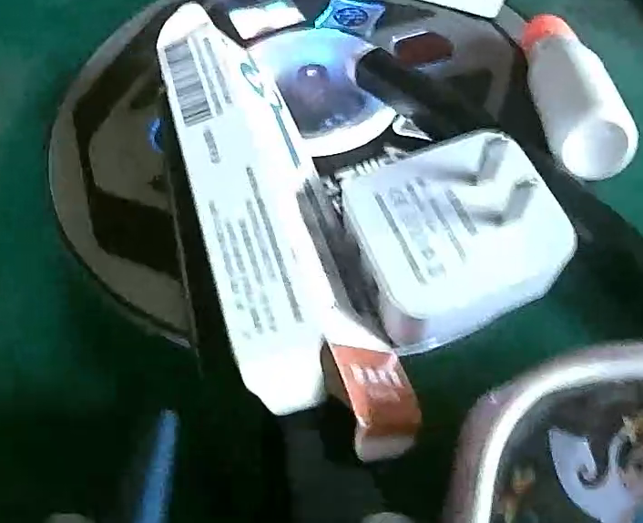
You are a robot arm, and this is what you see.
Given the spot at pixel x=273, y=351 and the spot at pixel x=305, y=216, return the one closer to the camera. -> The spot at pixel x=273, y=351.
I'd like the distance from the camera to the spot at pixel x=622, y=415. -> 3.8 in.
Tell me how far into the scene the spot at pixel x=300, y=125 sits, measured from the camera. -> 7.1 in.
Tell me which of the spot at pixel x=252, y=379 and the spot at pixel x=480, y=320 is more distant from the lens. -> The spot at pixel x=480, y=320.
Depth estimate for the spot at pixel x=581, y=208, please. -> 5.8 in.
